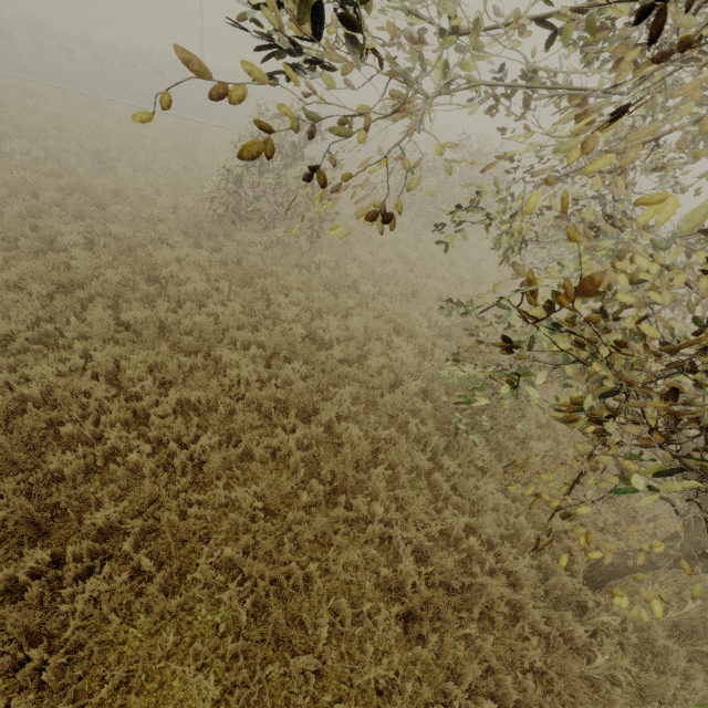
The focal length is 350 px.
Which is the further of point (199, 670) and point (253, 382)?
point (253, 382)

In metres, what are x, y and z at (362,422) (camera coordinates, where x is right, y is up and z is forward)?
(0.16, -1.34, 6.96)

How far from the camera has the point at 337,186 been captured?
125 centimetres

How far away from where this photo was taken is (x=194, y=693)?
3.78m

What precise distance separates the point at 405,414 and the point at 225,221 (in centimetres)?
809

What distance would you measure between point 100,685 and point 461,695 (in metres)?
3.88

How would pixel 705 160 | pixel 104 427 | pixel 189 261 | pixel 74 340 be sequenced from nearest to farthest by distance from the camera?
1. pixel 104 427
2. pixel 74 340
3. pixel 189 261
4. pixel 705 160

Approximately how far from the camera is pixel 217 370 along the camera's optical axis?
22.7 feet

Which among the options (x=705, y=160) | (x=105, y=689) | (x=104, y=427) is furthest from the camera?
(x=705, y=160)

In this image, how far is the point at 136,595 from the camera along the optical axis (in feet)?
14.0

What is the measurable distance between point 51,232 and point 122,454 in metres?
7.00

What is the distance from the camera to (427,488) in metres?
6.18

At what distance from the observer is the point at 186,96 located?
2381 centimetres

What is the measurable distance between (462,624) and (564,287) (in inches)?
206

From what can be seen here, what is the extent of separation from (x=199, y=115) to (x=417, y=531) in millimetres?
25060

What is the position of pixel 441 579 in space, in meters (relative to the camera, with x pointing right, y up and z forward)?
(1.22, -3.12, 4.91)

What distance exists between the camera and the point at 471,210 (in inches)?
126

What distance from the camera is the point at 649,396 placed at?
6.84 ft

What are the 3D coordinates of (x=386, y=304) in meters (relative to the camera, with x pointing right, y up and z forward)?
(0.90, 1.36, 9.77)

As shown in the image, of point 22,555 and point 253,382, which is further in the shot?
point 253,382

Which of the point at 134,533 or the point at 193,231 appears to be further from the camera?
the point at 193,231

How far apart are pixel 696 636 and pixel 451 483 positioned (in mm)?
3612
